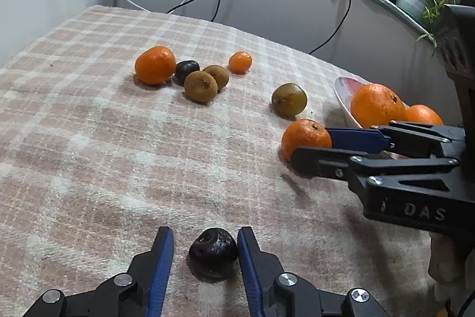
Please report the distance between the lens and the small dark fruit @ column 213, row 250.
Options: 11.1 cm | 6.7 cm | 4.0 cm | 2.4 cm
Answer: 11.1 cm
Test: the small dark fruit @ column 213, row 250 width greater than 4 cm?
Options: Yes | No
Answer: No
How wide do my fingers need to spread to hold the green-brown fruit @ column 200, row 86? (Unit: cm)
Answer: 2.9 cm
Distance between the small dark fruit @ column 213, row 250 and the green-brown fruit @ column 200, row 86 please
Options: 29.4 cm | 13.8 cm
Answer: 13.8 cm
